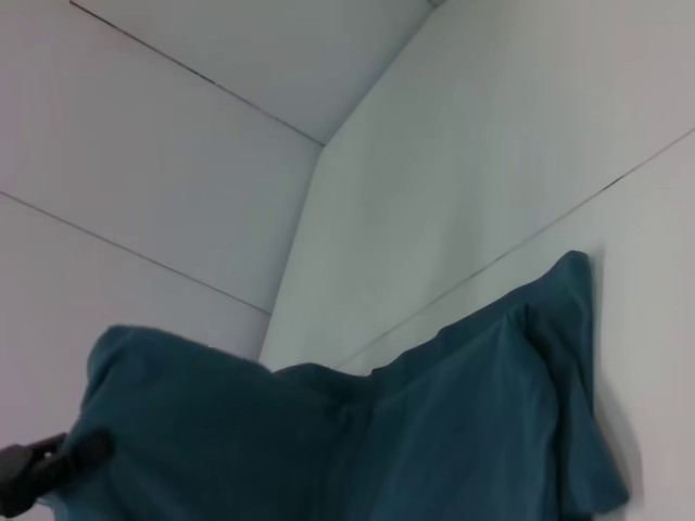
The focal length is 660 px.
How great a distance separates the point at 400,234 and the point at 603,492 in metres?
0.448

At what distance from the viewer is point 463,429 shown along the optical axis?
45.4cm

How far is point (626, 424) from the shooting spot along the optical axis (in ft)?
1.116

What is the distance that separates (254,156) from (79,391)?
0.506 meters

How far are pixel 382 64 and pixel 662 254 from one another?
85.2cm

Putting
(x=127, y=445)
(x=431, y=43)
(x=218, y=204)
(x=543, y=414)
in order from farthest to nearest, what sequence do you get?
1. (x=218, y=204)
2. (x=431, y=43)
3. (x=127, y=445)
4. (x=543, y=414)

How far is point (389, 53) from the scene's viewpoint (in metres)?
1.121

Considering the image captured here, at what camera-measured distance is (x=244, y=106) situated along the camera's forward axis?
1.229 metres

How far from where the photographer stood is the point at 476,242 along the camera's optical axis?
0.575 m

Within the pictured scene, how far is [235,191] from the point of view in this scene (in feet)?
3.815

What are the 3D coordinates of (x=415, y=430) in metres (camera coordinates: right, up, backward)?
(0.047, -0.127, -0.504)

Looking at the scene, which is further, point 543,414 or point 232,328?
point 232,328

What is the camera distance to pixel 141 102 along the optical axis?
1.118m

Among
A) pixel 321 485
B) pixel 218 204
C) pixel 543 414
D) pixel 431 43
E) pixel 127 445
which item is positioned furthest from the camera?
pixel 218 204

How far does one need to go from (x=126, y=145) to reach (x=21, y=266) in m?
0.259

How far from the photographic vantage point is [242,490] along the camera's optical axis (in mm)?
503

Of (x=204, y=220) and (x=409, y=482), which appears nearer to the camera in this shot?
(x=409, y=482)

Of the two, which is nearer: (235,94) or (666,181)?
(666,181)

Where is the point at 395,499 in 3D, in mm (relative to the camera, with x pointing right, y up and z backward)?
(31, -173, -484)

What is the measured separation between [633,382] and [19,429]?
0.813 m

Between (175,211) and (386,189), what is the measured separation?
1.332 ft

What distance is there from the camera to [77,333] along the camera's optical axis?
956mm

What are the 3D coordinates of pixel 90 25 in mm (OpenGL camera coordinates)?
(-440, 399, -1111)
